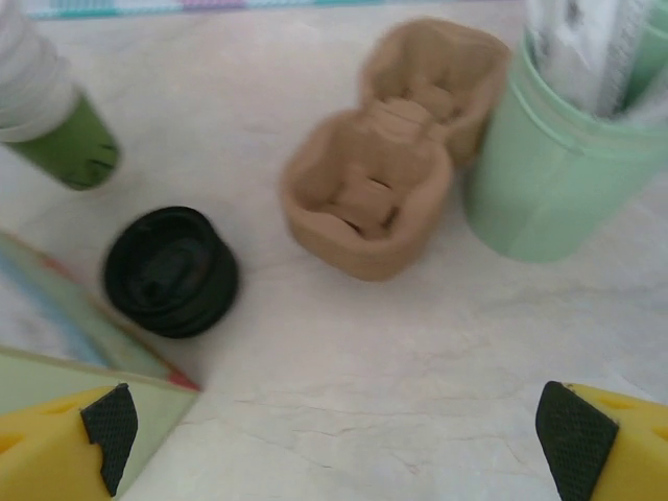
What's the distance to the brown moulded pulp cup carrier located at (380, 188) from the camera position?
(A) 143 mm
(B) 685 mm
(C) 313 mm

(C) 313 mm

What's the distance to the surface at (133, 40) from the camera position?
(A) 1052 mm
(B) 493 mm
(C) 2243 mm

(B) 493 mm

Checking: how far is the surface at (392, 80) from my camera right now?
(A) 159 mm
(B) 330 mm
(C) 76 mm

(B) 330 mm

